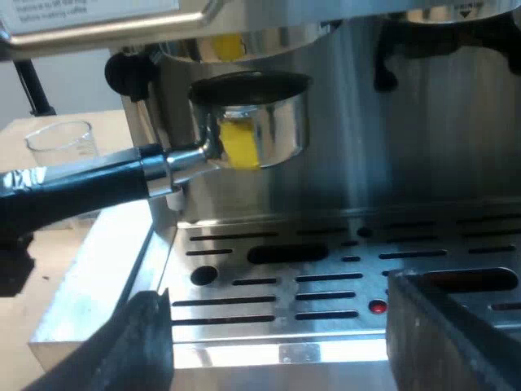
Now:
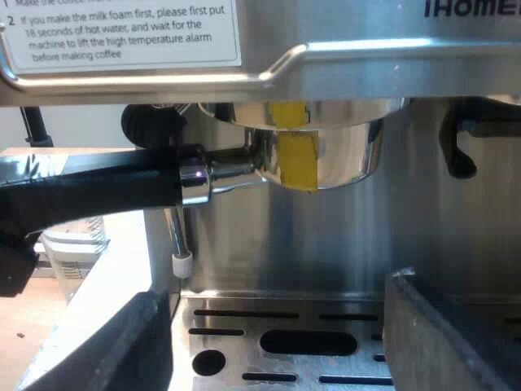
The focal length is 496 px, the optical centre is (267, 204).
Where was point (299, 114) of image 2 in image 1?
[237, 47]
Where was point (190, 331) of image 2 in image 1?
[187, 253]
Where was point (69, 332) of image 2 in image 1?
[86, 264]
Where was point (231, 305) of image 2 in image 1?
[221, 230]
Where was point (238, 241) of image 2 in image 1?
[222, 174]
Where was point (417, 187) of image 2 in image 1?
[370, 110]
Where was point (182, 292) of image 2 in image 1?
[179, 224]
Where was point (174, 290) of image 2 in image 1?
[171, 223]
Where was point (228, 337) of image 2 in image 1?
[219, 255]
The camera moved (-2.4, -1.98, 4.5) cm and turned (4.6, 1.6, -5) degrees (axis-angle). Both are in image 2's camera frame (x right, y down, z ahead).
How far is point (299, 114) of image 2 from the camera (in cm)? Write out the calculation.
In image 1: (237, 47)
Lens distortion: small
Without the rotation = (237, 47) rotated by (-4.6, -1.6, 5) degrees = (236, 87)
Shift in x = 236 - 299 = -63 px
Pixels from centre = 236 - 267 = -31 px
Depth = (focal length * move right - pixels from centre * move ahead) / shift = (496 * (-2.4) - (-31) * 4.5) / (-63) = (-1190.4 - (-139.5)) / (-63) = -1050.9 / (-63) = 16.7 cm
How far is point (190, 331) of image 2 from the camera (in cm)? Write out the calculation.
In image 1: (187, 253)
Lens distortion: small
Without the rotation = (187, 253) rotated by (-4.6, -1.6, 5) degrees = (166, 286)
Shift in y = 286 - 331 = -45 px
Pixels from centre = 286 - 204 = 82 px
Depth = (focal length * move down - pixels from centre * move ahead) / shift = (496 * (-1.98) - 82 * 4.5) / (-45) = (-982.08 - 369) / (-45) = -1351.08 / (-45) = 30.0 cm
